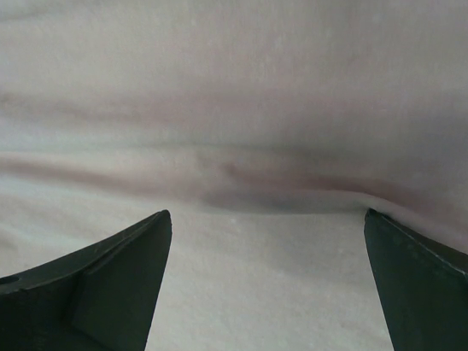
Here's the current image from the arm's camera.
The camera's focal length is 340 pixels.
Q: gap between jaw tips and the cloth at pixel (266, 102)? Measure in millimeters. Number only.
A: 49
